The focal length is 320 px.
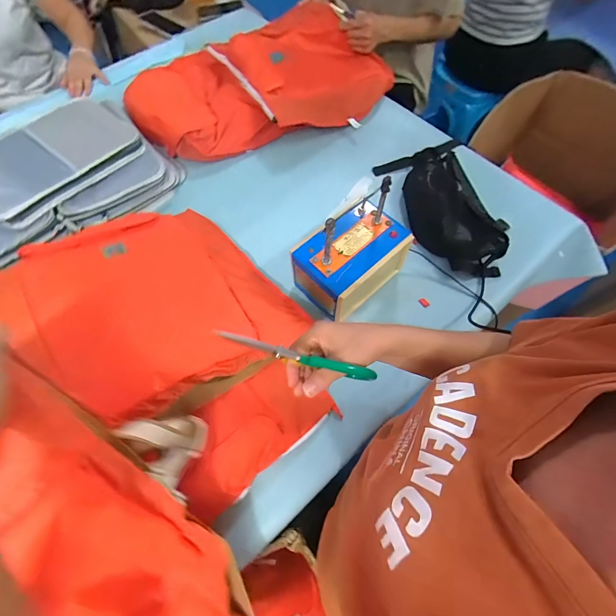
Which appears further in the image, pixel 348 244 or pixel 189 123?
pixel 189 123

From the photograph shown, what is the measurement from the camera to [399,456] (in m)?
0.272

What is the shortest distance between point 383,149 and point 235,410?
2.249 feet

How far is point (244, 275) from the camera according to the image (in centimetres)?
60.1

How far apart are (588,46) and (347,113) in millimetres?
1256

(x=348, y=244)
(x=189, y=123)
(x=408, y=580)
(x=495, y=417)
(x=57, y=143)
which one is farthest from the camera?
(x=189, y=123)

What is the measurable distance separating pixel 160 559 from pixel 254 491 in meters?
0.149

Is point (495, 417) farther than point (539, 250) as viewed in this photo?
No

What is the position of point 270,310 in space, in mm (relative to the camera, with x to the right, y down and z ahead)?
(-64, 3, 553)

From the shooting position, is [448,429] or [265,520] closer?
[448,429]

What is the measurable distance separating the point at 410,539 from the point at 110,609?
0.327 m

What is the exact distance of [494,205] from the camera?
2.191 feet

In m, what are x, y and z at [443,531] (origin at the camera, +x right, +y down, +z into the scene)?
(0.082, 0.136, 0.198)

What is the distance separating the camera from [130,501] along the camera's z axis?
1.013 ft

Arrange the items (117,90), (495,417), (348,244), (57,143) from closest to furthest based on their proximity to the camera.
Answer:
1. (495,417)
2. (348,244)
3. (57,143)
4. (117,90)

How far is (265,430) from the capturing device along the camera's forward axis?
19.20 inches

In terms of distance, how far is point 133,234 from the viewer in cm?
55.6

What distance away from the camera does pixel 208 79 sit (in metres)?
0.833

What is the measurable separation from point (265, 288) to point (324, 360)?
0.990 feet

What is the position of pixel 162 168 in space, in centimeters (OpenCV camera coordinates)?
(-30.8, -29.6, 68.7)

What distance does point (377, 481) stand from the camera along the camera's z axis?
0.899 ft

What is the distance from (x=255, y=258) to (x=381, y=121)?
44.8cm

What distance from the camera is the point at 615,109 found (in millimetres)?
1106
